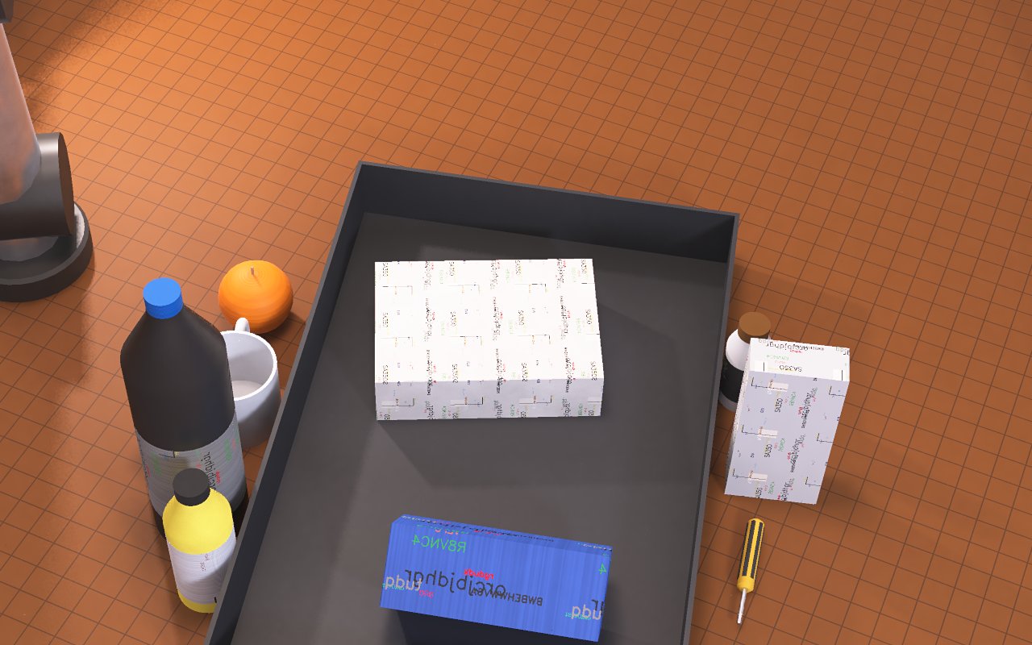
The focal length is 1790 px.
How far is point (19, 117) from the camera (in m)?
1.67
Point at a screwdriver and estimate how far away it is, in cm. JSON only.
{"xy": [749, 561], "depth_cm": 163.5}
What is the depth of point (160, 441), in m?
1.52
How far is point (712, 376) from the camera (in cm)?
179.0
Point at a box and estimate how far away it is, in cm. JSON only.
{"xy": [496, 576], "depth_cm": 153.9}
